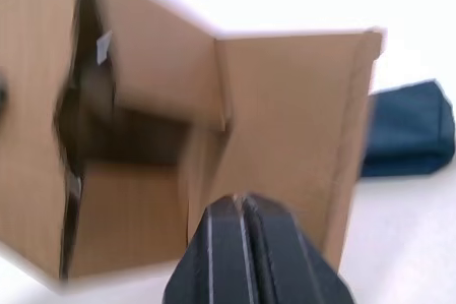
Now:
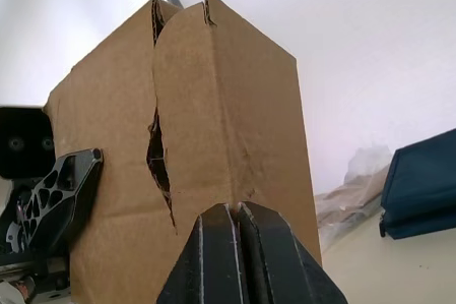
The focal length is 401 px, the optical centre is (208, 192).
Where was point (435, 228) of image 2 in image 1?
hidden
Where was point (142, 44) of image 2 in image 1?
moved
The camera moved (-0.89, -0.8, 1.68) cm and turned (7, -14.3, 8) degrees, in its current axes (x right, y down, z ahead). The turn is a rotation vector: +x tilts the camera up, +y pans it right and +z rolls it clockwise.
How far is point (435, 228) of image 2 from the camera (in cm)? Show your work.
Match in image 1: hidden, so can't triangulate
Estimated depth ≈ 47.7 cm
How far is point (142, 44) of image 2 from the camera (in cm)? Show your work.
Match in image 1: it moved, so can't triangulate
Estimated depth ≈ 12.3 cm
